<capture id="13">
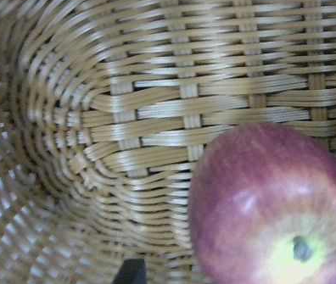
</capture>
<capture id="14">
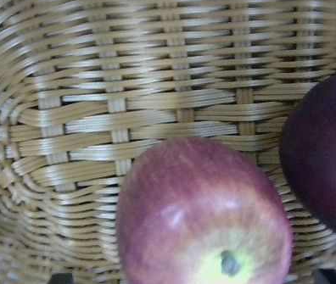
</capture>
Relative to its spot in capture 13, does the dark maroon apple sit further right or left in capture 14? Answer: Left
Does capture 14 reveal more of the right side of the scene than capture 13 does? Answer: Yes
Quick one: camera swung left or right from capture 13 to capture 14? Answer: Right
